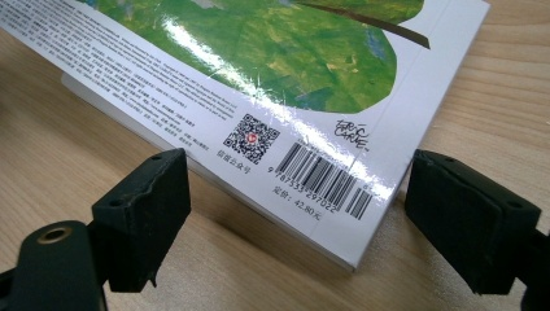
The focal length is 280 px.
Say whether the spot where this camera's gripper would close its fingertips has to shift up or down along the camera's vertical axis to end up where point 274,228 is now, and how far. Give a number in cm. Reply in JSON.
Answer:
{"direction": "down", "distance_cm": 1.9}

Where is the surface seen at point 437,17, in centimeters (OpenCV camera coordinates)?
(6.9, -5.8, 11.7)

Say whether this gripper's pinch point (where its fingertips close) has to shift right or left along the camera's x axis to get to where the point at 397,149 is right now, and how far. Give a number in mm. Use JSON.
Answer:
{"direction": "right", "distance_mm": 30}

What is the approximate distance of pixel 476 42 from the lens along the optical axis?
13.3 cm

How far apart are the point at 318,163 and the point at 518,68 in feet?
0.351

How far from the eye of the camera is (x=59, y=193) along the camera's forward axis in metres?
0.128

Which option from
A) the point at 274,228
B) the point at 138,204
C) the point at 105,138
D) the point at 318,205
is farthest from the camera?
the point at 105,138

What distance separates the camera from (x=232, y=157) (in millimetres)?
93

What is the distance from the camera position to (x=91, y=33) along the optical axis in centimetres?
12.4

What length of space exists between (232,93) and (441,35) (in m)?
0.086

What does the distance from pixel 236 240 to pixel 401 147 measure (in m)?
0.067

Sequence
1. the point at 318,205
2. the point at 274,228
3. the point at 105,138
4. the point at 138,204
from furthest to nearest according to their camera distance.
the point at 105,138
the point at 274,228
the point at 318,205
the point at 138,204

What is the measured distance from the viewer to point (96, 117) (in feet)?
0.486

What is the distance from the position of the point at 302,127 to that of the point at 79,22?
115 mm

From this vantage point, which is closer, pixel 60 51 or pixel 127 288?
pixel 127 288

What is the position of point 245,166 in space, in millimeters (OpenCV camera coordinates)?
(-9, 3, 91)

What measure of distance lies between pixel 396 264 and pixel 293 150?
0.172 ft

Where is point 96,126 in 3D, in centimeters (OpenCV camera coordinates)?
(-9.2, -1.6, 14.5)

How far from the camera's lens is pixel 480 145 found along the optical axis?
0.358 feet

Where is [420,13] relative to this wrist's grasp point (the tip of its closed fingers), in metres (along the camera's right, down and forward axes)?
(0.051, -0.066, 0.001)

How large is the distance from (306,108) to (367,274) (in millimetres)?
60

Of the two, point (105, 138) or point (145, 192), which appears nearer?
point (145, 192)

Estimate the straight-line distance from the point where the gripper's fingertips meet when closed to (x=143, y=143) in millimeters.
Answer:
77

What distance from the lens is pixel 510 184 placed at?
101 mm

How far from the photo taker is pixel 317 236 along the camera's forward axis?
83mm

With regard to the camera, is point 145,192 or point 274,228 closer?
point 145,192

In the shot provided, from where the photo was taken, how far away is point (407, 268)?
9.4cm
